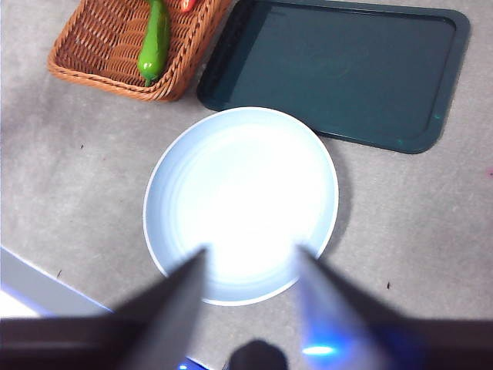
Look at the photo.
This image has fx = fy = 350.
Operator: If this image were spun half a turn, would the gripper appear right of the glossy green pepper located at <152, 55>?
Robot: No
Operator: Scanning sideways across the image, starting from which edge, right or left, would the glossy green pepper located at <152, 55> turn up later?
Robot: Right
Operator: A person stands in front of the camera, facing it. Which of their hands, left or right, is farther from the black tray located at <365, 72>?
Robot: Right
